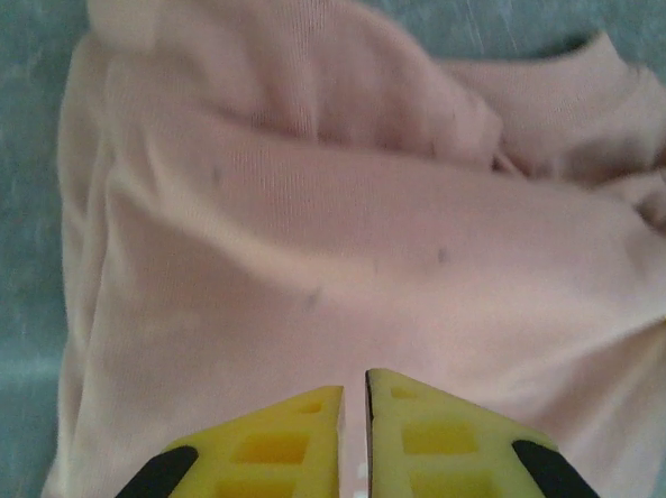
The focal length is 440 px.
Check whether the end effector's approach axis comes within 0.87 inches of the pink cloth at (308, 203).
Nope
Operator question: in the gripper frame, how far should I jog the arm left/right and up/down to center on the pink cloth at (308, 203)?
0.5 inches left; 1.2 inches up
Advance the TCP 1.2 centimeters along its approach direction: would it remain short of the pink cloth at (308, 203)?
Yep
